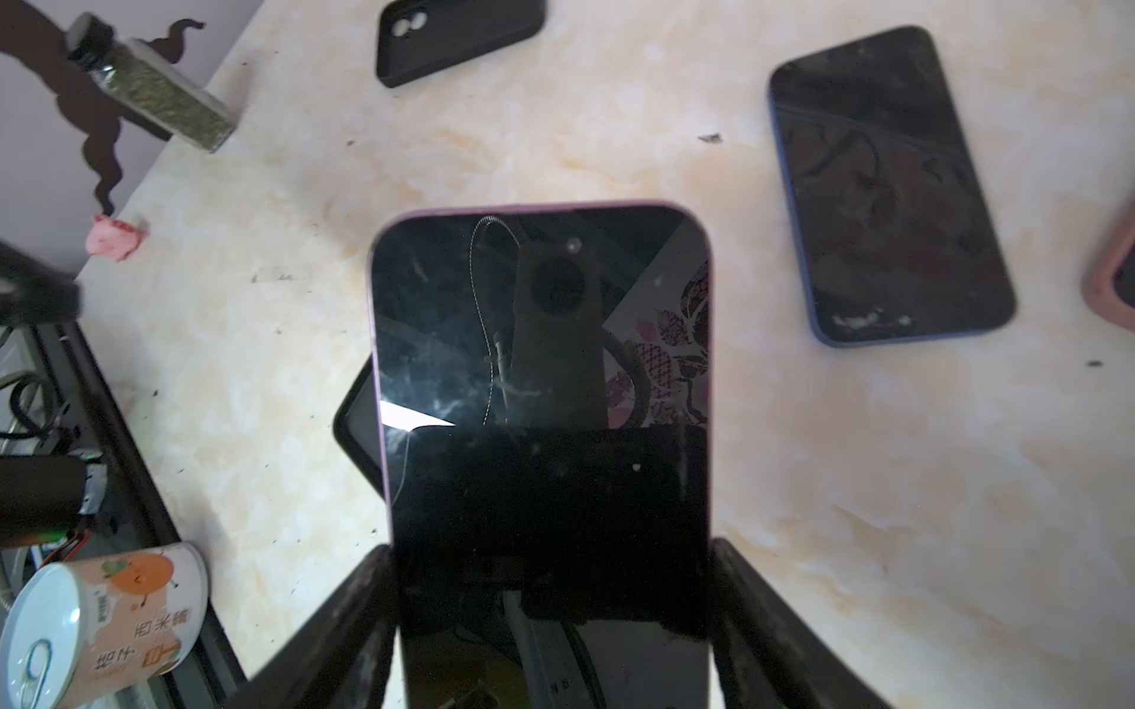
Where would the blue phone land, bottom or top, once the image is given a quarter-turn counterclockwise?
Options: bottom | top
top
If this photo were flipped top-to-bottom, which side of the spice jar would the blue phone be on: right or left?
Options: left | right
right
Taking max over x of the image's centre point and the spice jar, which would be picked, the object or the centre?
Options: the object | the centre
the centre
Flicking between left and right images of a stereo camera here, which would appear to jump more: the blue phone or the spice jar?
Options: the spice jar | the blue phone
the blue phone
